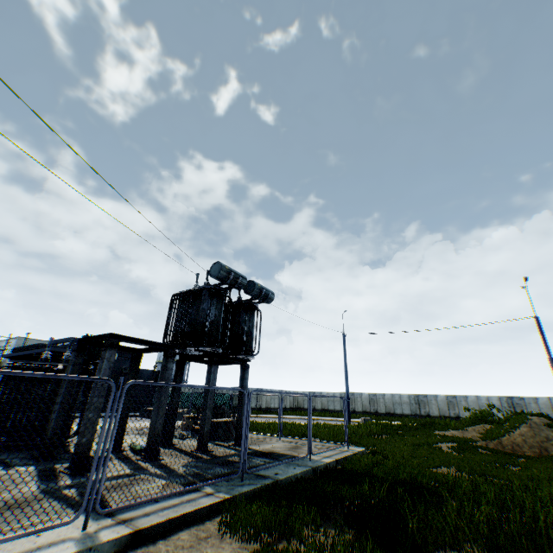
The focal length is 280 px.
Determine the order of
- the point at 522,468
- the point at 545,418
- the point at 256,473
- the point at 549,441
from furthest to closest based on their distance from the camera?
the point at 545,418, the point at 549,441, the point at 522,468, the point at 256,473

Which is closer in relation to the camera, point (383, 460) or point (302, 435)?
point (383, 460)

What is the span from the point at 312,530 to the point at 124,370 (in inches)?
1383

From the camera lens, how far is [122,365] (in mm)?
33906

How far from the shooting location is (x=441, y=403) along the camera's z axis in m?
39.6

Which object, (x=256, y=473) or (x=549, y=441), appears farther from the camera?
(x=549, y=441)

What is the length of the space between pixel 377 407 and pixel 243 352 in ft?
128

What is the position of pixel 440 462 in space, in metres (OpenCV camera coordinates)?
(5.87, 6.67, 9.91)

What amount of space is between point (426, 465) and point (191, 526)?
878 centimetres

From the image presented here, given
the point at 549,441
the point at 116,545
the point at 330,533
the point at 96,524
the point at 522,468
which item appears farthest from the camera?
the point at 549,441

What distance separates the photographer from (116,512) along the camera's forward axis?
193 inches

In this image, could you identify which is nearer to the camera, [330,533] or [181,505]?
[330,533]

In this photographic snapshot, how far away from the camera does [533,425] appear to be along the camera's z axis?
13.9 metres

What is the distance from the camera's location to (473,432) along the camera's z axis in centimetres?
1516

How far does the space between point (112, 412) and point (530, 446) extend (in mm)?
18031

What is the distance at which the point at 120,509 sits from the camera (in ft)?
15.4

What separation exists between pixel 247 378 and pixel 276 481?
635 centimetres

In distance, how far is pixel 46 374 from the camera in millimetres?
4238

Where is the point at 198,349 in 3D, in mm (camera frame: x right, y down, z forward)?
(-3330, 3109, 11773)

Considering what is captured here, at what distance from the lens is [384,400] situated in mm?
43750

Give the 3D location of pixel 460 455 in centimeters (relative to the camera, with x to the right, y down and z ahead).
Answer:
(706, 689, 1062)

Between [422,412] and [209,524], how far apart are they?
44.7 m

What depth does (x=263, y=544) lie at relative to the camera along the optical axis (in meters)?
4.11
